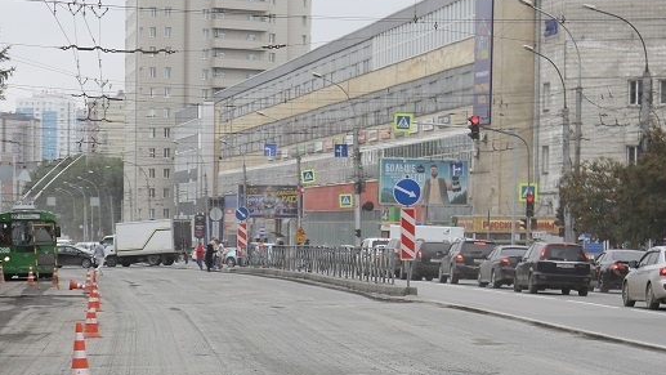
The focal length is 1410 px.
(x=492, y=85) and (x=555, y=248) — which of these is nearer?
(x=555, y=248)

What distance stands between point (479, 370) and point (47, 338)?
8557 mm

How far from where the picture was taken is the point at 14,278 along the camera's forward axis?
201 ft

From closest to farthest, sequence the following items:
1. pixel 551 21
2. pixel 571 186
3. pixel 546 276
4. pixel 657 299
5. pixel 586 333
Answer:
pixel 586 333 → pixel 657 299 → pixel 546 276 → pixel 571 186 → pixel 551 21

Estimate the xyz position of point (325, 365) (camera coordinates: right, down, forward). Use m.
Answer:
(-0.09, 2.16, 17.09)

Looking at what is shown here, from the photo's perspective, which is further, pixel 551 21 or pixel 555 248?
pixel 551 21

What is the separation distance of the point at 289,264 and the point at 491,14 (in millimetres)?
25875

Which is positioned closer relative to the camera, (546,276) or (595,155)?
(546,276)

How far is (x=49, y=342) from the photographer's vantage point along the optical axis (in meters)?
21.6

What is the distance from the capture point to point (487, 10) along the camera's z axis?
3110 inches

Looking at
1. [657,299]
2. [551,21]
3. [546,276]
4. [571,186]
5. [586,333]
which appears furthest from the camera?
[551,21]

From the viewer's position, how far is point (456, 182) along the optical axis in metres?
78.0

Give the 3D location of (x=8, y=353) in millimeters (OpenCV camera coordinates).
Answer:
(-4498, 2301, 19283)

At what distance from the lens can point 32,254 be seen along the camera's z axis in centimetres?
5955

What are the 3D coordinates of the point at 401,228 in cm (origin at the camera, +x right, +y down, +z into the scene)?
(181, 110, 3777)

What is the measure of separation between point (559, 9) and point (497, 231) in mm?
12297

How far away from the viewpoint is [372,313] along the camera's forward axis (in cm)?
2870

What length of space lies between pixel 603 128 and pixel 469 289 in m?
33.7

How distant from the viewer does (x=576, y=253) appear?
4202 centimetres

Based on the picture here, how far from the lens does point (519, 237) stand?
7491cm

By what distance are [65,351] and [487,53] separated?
61058mm

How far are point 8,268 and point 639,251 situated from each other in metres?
26.1

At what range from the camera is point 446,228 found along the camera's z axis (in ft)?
206
